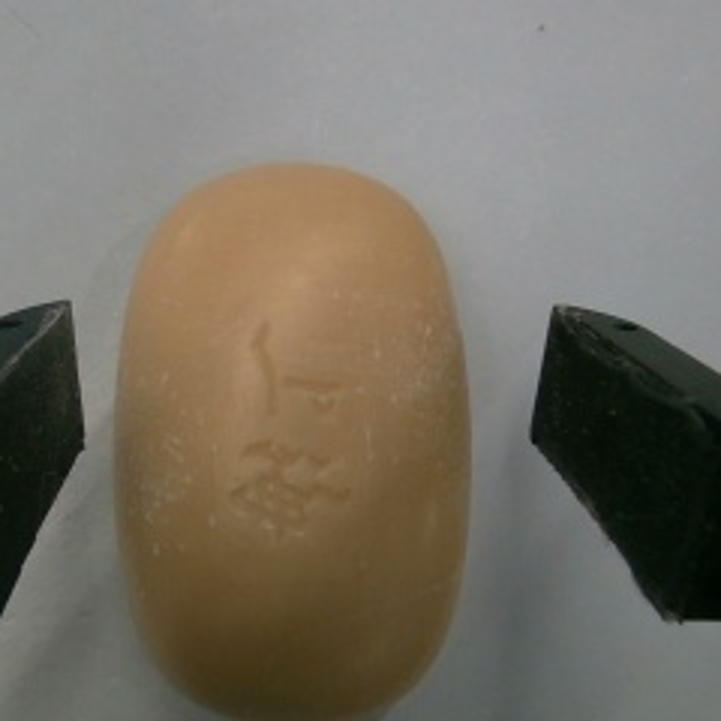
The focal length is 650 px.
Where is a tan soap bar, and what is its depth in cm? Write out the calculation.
Position in the image: (295, 416)
Endpoints: (115, 441), (467, 441)
Span in pixels = 467 - 115 = 352 px
Physical span ≈ 5.2 cm
Depth = focal length * physical span / span in pixels = 650 * 5.2 / 352 = 9.6 cm
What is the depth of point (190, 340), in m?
0.093
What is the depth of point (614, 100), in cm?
13.3
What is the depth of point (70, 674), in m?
0.121
